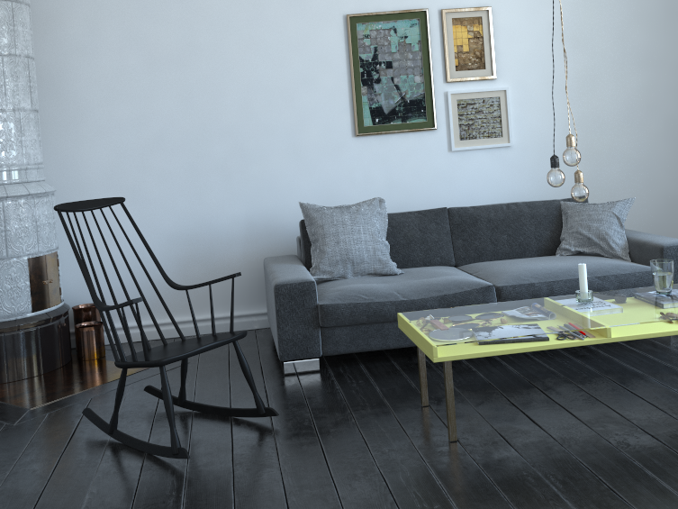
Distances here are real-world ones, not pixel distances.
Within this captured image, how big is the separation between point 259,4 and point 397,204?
1612 mm

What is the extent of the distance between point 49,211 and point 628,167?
3.86m

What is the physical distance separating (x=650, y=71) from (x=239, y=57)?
113 inches

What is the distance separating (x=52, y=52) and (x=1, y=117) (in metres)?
0.75

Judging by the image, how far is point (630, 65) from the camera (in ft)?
18.0

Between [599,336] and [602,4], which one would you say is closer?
[599,336]

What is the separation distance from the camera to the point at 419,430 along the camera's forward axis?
10.9ft

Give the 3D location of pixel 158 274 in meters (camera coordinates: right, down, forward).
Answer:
(-1.18, 0.13, 5.18)

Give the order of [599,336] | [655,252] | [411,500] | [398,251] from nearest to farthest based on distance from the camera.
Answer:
[411,500] → [599,336] → [655,252] → [398,251]

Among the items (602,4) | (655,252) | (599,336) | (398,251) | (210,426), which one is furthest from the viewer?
(602,4)

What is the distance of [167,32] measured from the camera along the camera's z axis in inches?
196

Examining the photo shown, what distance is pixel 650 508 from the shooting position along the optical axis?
256cm

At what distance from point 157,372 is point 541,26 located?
3379mm

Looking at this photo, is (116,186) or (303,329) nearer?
(303,329)

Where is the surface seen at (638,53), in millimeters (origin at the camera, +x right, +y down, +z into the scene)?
(2104, -1404, 5470)

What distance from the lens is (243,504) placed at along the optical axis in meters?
2.78

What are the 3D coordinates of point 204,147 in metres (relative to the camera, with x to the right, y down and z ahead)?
(-0.88, -0.70, 5.12)

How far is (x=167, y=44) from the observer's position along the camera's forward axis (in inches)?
197

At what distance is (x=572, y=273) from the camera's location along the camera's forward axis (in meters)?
4.40

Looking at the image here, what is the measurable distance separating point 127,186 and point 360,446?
8.68 ft

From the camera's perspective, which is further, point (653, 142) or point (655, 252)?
point (653, 142)

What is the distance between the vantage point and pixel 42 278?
4582 millimetres

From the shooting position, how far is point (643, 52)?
18.0 ft
